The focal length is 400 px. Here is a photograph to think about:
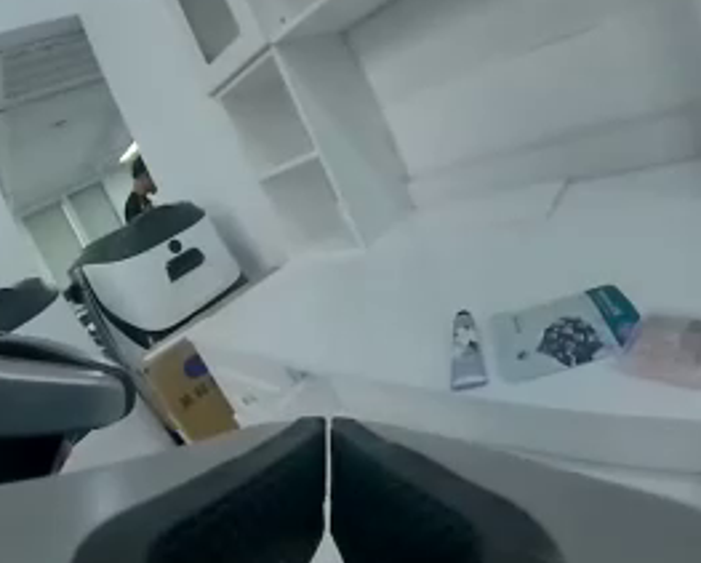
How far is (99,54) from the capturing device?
1.809 metres

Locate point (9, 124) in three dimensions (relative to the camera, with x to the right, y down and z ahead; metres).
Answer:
(-3.011, -1.295, 2.669)

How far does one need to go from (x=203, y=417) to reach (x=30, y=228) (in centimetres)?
485.0

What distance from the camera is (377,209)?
3.101ft

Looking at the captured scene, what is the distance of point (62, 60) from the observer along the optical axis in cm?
227.0

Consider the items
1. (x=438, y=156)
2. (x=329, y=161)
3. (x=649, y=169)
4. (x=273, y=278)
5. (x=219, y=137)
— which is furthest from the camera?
(x=219, y=137)

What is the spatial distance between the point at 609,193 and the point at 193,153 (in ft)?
5.335

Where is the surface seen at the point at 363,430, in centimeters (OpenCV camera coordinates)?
(0.4, 4.0, 10.7)

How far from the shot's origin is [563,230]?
59.3 centimetres

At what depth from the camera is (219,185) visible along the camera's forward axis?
1669mm

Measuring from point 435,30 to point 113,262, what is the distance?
4.245ft

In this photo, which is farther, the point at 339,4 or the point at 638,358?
the point at 339,4

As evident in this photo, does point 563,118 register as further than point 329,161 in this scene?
No

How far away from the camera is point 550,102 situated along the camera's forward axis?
2.311 ft

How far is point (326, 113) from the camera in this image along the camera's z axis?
0.842m

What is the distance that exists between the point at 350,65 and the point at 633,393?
0.894 m

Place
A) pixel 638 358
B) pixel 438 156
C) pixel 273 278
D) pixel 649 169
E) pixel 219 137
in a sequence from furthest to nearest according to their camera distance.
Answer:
pixel 219 137 > pixel 273 278 > pixel 438 156 > pixel 649 169 > pixel 638 358

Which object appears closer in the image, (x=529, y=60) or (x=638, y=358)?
(x=638, y=358)

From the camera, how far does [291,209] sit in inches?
42.90

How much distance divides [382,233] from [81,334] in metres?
1.032

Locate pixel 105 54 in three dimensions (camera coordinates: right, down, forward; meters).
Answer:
(-1.358, -1.220, 1.765)

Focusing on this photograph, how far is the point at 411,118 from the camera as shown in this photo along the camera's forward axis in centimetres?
92.3

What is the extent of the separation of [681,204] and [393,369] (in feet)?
1.568
